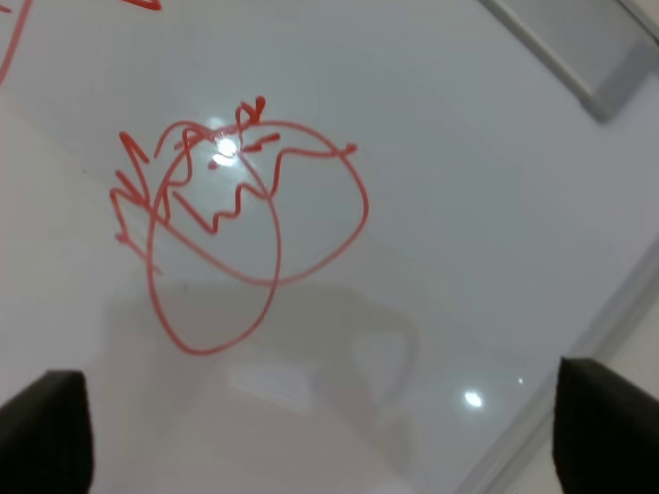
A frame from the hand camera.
In my own camera frame, to point at the star at 6,8 I have to go up.
The oval scribble at 238,223 sits 18.5 centimetres from the gripper's fingertips.
The approach-axis offset between the TCP and the star at 6,8 is 19.8 centimetres.
To grasp the star at 6,8, the jaws have to slide left.
